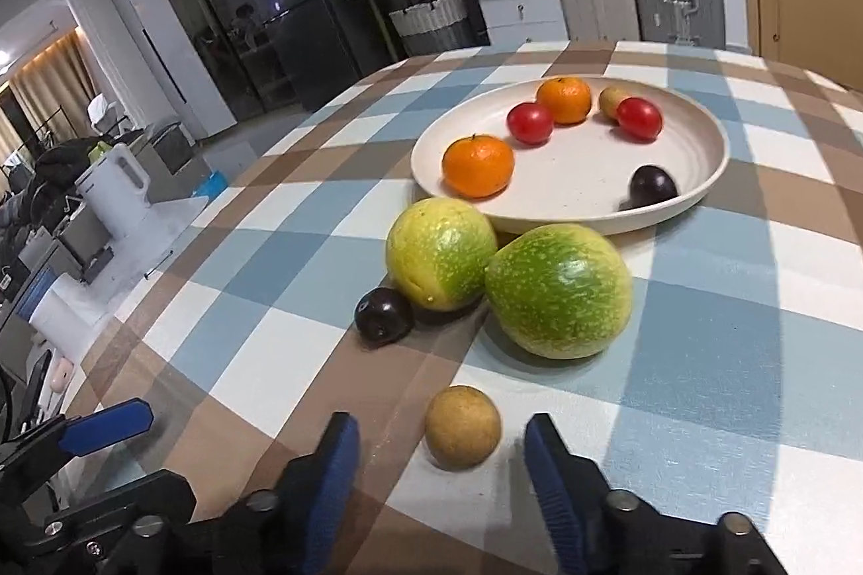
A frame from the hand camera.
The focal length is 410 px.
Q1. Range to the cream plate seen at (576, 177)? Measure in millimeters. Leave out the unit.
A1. 221

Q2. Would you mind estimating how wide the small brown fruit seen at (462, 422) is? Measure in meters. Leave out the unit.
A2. 0.025

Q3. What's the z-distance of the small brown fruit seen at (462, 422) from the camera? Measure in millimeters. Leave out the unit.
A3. 126

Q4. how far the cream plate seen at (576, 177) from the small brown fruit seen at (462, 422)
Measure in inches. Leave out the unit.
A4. 6.7

